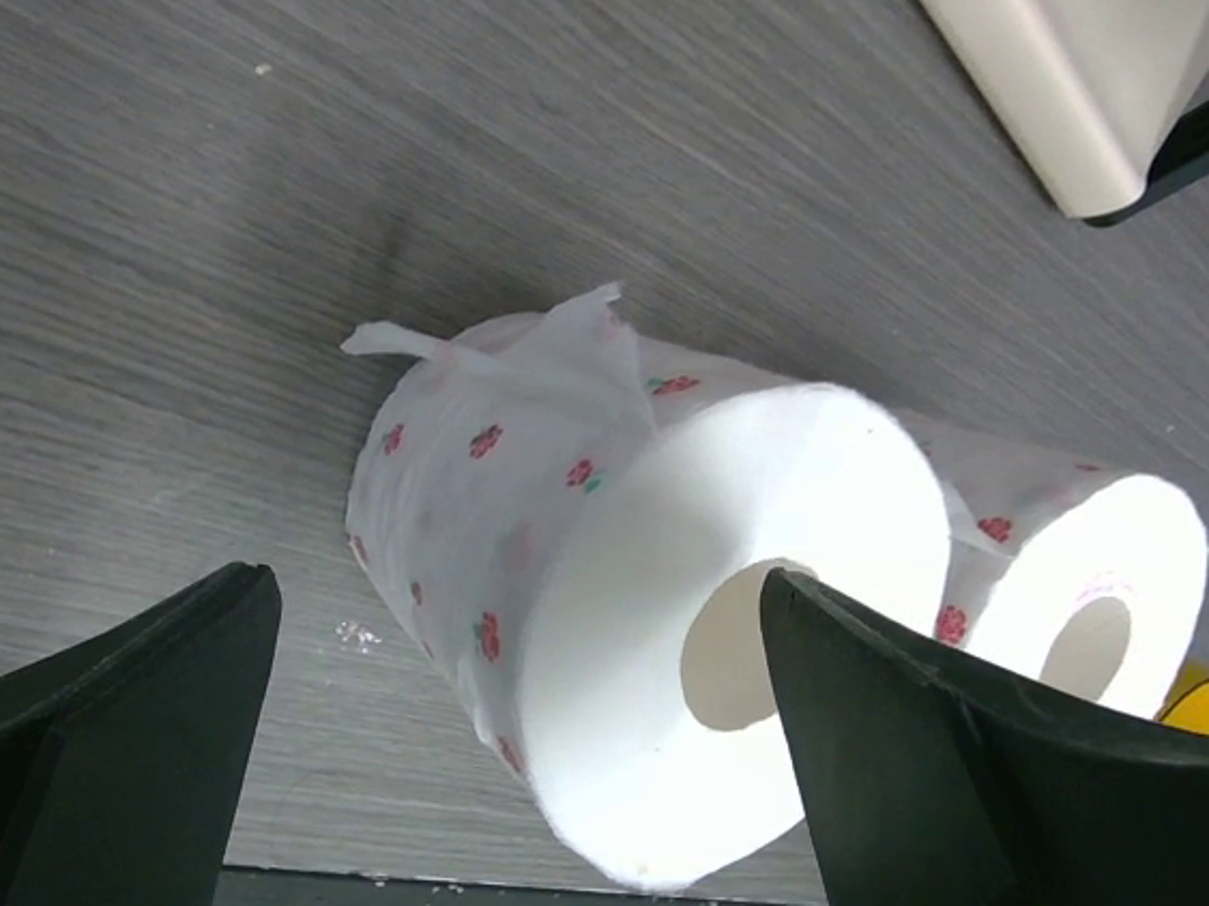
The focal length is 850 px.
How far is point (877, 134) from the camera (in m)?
0.29
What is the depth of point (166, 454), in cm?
21.7
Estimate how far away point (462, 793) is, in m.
0.29
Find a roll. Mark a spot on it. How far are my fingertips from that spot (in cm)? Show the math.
Where the fingertips would meet: at (517, 584), depth ≈ 14.9 cm
Roll: at (580, 492), depth ≈ 15.0 cm
Ahead = object depth − fingertip depth = 15.0 − 14.9 = 0.1 cm
Right of the fingertips ≈ 1.1 cm
Down from the fingertips ≈ -1.6 cm
Distance = √(ahead² + right² + down²) = √(0.1² + 1.1² + (-1.6)²) = 1.9 cm
